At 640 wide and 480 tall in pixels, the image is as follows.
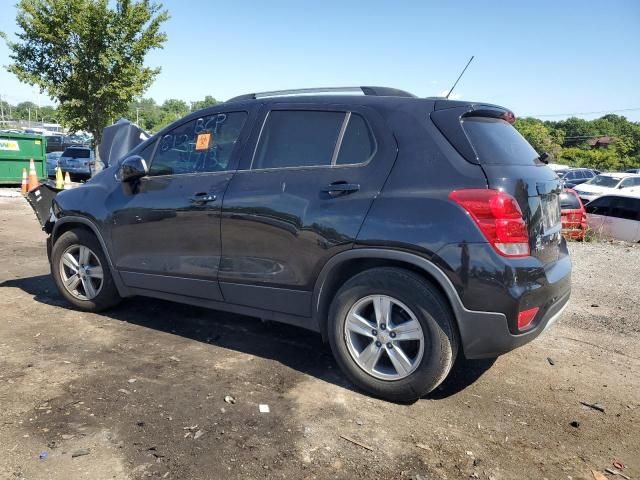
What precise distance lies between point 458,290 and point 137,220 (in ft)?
8.75

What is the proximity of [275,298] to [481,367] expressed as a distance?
5.21ft

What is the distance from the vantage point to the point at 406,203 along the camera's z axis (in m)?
3.15

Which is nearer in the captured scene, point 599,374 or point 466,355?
point 466,355

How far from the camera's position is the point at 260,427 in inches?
118

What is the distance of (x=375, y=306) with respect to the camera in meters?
3.30

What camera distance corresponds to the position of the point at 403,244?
10.3 ft

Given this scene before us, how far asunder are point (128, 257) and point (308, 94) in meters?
2.02

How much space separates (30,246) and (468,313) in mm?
7150

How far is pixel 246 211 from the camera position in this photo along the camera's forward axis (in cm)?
375

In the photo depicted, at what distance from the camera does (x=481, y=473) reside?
8.66 feet

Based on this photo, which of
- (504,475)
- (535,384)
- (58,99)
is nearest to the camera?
(504,475)

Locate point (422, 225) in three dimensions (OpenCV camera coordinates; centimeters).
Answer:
(59, -8, 308)

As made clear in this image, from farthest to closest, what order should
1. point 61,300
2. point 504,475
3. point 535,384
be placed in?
point 61,300 → point 535,384 → point 504,475

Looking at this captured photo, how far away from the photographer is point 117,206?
452 cm

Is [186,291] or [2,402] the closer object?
[2,402]

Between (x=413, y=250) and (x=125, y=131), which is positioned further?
(x=125, y=131)

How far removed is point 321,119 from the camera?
12.1ft

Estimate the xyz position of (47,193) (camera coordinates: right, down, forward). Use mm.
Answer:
(-2764, -472, 5441)

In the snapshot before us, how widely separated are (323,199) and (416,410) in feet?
4.67

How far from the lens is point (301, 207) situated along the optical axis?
3.51 meters

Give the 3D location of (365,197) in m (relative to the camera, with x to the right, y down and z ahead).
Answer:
(0.28, -0.26, 3.30)

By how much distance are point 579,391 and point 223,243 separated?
8.74ft
